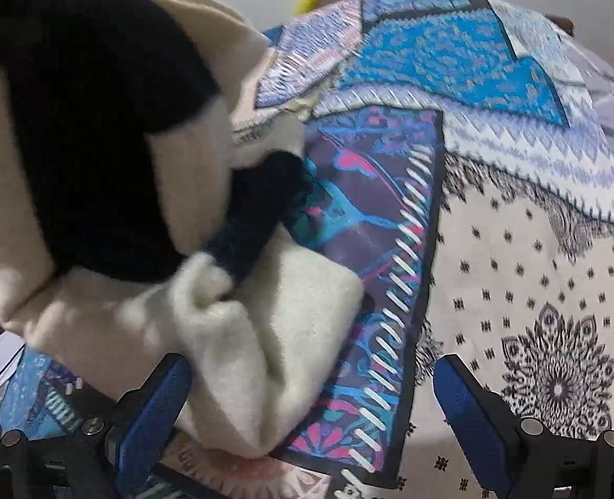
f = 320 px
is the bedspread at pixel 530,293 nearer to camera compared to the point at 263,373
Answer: no
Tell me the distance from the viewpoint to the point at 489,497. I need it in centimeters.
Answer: 9.6 centimeters
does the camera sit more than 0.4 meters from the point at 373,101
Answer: no
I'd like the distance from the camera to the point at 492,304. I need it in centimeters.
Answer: 17.0 centimeters
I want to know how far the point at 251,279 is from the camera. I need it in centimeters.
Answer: 15.4 centimeters
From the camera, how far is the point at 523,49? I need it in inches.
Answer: 11.3 inches
